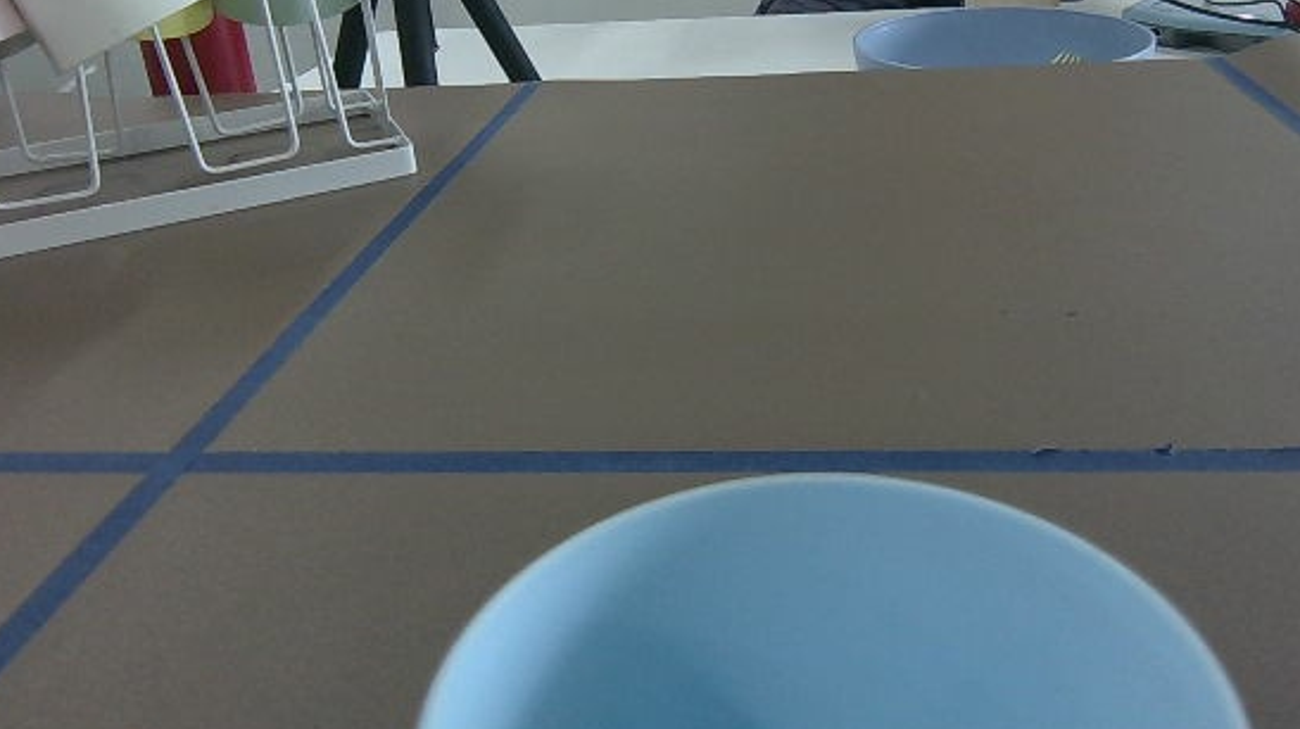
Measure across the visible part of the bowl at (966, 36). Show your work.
Actual span ≈ 19.6 cm
Opposite edges: (853, 41), (1150, 31)
Span in the image = √((1150 − 853)² + (41 − 31)²) = 297 px
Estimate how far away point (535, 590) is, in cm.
16.3
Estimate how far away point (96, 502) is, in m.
0.293
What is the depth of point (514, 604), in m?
0.161
